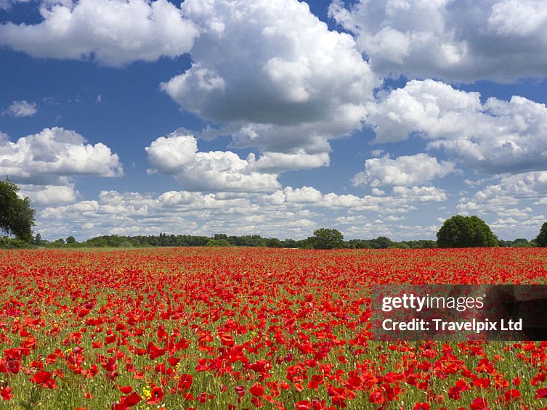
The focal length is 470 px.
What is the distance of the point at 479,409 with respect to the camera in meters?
3.62

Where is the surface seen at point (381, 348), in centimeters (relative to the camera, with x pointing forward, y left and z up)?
(667, -156, -209)

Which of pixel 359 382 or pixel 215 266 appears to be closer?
pixel 359 382

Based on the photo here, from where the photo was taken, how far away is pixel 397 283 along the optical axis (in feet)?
40.8

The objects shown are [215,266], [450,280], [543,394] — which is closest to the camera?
[543,394]

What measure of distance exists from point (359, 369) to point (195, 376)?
2159mm

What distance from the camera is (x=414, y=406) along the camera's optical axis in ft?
12.8

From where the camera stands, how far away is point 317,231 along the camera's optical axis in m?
67.2

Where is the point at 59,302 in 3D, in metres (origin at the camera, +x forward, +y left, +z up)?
(11.21, 5.00, -2.31)

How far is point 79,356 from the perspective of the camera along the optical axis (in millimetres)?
5116

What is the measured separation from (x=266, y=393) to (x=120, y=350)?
10.8 feet

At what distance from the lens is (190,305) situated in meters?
10.7

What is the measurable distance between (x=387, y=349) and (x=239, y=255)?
976 inches

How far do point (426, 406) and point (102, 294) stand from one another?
10.7 m

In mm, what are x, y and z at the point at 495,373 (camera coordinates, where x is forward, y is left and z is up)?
(4152, -2034, -1549)

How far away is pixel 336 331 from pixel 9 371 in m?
4.41

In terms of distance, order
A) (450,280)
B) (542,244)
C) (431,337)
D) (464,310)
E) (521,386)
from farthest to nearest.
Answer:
(542,244)
(450,280)
(464,310)
(431,337)
(521,386)

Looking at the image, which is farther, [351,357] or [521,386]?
[351,357]

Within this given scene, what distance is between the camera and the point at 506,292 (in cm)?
1052

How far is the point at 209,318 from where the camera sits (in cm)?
851

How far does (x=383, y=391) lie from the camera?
13.6 feet

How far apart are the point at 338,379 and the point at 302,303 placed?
3554mm

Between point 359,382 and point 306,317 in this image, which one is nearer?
point 359,382
